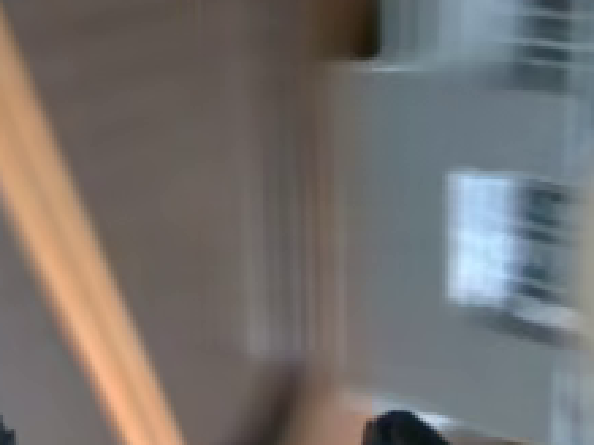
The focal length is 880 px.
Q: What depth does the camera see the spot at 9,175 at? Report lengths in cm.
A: 23.3 cm.
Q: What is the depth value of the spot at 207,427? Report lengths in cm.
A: 32.5 cm.
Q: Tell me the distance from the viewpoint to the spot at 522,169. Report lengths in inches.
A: 12.6 in.
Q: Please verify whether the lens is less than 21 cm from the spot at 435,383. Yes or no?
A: No.
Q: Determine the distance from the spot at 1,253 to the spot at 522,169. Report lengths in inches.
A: 7.2 in.
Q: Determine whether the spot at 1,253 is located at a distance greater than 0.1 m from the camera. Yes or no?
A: Yes.
